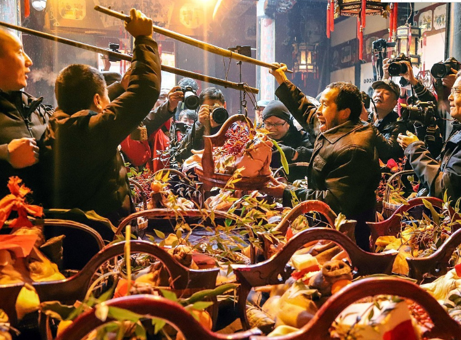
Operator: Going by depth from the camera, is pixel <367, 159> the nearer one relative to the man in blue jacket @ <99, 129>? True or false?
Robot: False.
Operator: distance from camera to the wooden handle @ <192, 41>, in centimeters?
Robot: I'd estimate 420.4 centimeters.
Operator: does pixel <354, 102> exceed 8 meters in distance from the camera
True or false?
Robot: False.
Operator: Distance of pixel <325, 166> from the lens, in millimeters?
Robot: It's about 4748 millimeters away.
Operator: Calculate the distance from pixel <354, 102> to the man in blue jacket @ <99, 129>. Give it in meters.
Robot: ~1.796 meters
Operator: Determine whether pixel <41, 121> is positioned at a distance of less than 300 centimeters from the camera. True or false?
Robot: False.
